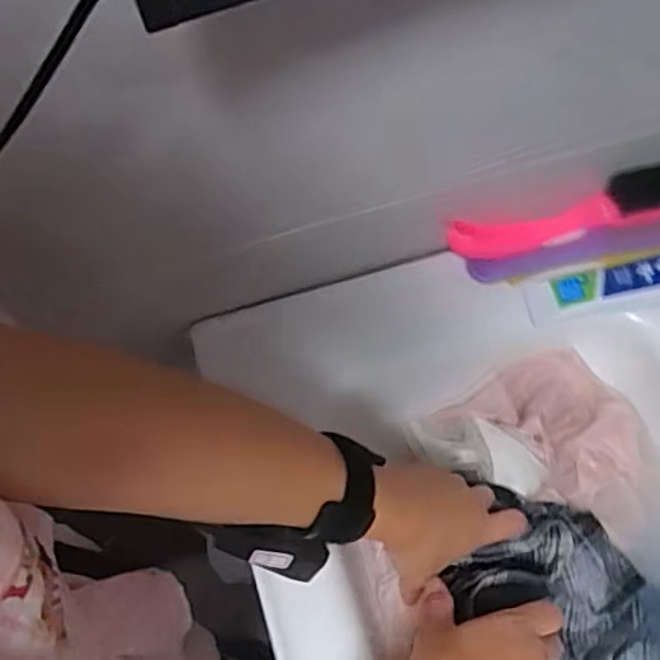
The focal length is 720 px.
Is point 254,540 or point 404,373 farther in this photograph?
point 404,373

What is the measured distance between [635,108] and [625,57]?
0.05m

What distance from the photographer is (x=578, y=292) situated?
21.79 inches

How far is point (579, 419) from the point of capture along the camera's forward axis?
596mm

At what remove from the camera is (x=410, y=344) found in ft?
1.84

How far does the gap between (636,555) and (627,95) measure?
34.1 cm

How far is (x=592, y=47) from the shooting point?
470 millimetres

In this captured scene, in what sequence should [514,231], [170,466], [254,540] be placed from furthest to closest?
1. [514,231]
2. [254,540]
3. [170,466]

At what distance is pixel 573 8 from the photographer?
0.43 meters

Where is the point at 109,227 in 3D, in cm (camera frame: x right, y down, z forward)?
(-13.4, -6.0, 44.9)

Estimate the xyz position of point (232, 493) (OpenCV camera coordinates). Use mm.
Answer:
(-47, 81, 343)

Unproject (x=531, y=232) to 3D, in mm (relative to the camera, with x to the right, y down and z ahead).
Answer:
(164, -76, 593)

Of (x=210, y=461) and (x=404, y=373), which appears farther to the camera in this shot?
(x=404, y=373)

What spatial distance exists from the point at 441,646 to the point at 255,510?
129 mm

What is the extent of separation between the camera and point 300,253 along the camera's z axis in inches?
21.22

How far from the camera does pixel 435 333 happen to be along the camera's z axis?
22.06 inches

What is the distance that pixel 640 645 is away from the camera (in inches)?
20.01

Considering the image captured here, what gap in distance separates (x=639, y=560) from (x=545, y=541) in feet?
0.31

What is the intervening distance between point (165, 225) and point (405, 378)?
220 mm

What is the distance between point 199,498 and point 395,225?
27.9 centimetres

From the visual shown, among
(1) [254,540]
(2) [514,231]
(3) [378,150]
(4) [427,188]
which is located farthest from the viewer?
(2) [514,231]

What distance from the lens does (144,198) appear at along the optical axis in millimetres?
432

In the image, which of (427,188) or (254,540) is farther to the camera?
(427,188)
